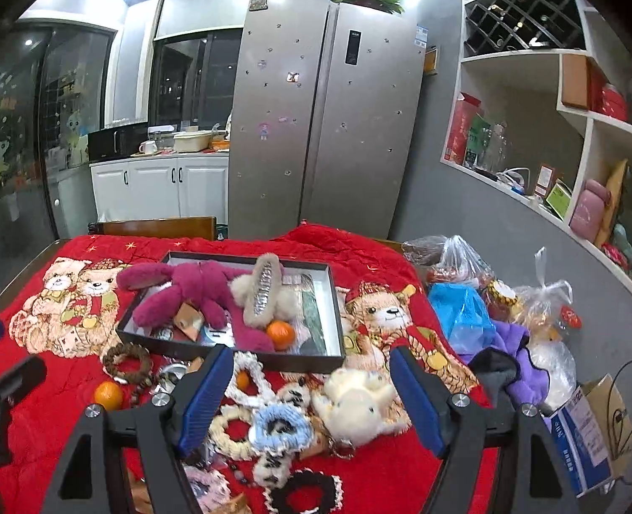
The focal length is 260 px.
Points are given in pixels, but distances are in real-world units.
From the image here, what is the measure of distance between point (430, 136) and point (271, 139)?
0.769 meters

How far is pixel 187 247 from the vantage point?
0.522 metres

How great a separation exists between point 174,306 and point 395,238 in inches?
51.05

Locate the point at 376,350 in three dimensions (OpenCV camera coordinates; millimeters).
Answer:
(90, 137, 357)

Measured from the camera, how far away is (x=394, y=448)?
0.224 metres

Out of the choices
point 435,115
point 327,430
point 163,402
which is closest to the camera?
point 163,402

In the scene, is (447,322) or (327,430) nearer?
(327,430)

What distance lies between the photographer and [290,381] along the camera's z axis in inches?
11.47

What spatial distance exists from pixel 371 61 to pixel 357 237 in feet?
3.158

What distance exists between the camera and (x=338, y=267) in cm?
52.7

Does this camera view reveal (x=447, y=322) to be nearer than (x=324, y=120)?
Yes

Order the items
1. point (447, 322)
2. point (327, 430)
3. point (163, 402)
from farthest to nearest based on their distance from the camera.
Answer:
point (447, 322) → point (327, 430) → point (163, 402)

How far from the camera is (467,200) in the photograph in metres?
0.822

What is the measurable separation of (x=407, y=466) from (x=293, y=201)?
1.249 meters

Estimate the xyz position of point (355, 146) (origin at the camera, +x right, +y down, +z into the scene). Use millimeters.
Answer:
(193, -543, 1180)

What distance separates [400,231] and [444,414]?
1.392 metres

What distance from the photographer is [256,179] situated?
4.094 feet

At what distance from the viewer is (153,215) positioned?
1.688m

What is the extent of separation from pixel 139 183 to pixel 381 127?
5.488ft

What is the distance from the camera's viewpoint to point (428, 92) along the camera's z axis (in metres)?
1.040

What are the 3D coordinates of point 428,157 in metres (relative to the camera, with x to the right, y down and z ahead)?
(0.539, -0.485, 1.098)

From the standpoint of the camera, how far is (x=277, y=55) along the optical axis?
0.929 m

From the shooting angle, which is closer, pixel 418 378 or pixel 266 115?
pixel 418 378
